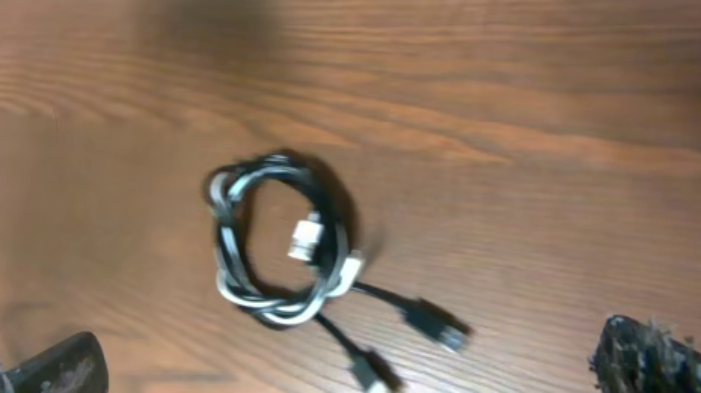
Tell me how far into the scene the spot at 2,94 sits, measured from the camera.
Answer:
55.3 centimetres
The spot at 336,371 vs the spot at 614,128, which is nearer the lens?
Answer:
the spot at 614,128
How far off is the spot at 333,339 from whoever took this picture?
Answer:
32.7 centimetres
What's the z-distance of the spot at 552,167 from the camera?
Answer:
28.7 centimetres
Estimate the camera's range to the spot at 511,322.
Answer:
28.2 centimetres
Is the spot at 519,363 more distant from the camera than 19 centimetres? (yes/no)
Answer:
yes
